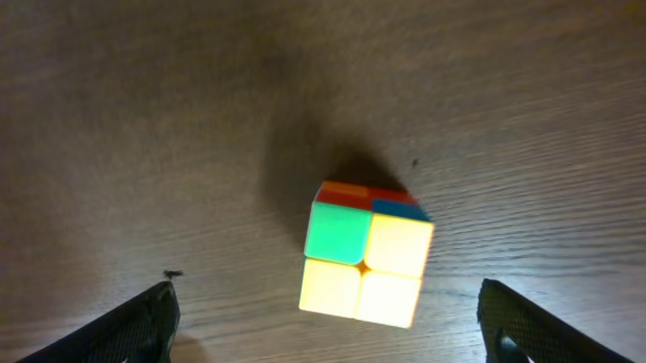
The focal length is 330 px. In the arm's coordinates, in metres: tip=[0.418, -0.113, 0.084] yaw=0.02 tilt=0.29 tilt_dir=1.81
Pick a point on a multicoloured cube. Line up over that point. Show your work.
Multicoloured cube: pixel (370, 225)
Going straight down, the gripper lands at: (326, 249)
Offset right in the picture ≈ 0.017 m
Offset up in the picture ≈ 0.011 m
Picture right, in the arm's axes = (cos(yaw), sin(yaw)) = (cos(0.02), sin(0.02)) = (1.000, 0.020)
Picture up, in the arm's axes = (-sin(yaw), cos(yaw)) = (-0.020, 1.000)
Move = offset right × picture right + offset up × picture up = 0.017 × (1.000, 0.020) + 0.011 × (-0.020, 1.000) = (0.017, 0.011) m
Target = tip + move = (0.418, -0.113) + (0.017, 0.011) = (0.435, -0.102) m
Length of the move = √(0.017² + 0.011²) = 0.02025 m
Lined up before moving (within 0.02 m)? 0.02025 ≥ 0.02, so no
